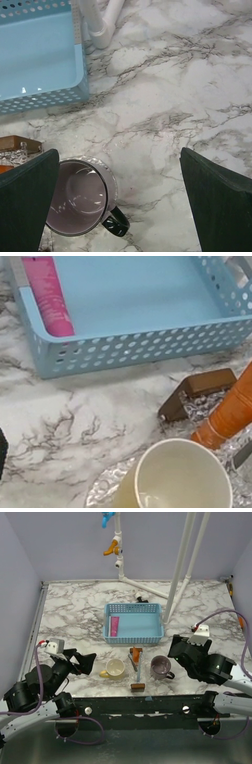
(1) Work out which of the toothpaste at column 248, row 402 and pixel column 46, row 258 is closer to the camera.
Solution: The toothpaste at column 248, row 402
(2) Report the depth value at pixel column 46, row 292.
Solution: 48.1 centimeters
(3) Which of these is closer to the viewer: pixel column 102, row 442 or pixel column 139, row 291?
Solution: Pixel column 102, row 442
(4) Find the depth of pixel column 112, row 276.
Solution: 55.8 centimeters
